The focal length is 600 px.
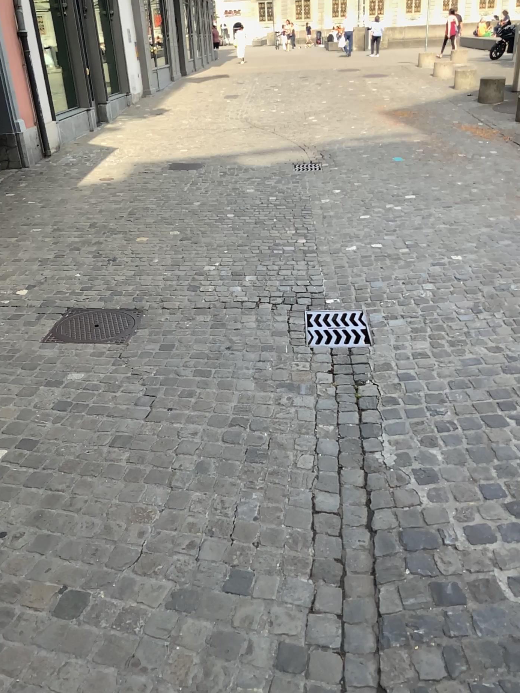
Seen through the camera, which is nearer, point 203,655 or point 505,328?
point 203,655

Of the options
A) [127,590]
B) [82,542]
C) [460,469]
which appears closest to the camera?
[127,590]

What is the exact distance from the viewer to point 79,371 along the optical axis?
3.18 meters

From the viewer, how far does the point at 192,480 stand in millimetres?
2368

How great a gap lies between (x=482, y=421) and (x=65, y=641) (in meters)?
1.83

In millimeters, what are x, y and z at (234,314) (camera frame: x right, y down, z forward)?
(-160, -203, 3797)

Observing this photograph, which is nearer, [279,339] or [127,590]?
[127,590]

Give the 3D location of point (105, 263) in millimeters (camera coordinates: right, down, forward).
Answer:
(-1210, -646, 4663)

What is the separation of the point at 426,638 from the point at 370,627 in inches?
6.3

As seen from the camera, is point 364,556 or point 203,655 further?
point 364,556

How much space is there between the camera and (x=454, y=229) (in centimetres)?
495

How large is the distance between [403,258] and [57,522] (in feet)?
10.7

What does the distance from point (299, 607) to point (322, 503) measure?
0.48 meters

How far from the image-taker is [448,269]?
4.25 m

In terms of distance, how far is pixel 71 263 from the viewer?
4.68 meters

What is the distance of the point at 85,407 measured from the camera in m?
2.85

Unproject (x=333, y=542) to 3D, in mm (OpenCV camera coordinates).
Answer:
(252, 674, 2063)

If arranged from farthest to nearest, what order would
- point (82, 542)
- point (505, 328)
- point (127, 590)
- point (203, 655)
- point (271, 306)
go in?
point (271, 306)
point (505, 328)
point (82, 542)
point (127, 590)
point (203, 655)

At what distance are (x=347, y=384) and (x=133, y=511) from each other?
1.26 metres

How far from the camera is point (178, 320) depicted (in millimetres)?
3744

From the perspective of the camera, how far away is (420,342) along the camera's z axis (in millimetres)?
3337

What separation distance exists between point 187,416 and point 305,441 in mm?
576

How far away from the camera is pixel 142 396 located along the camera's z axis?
9.64 ft
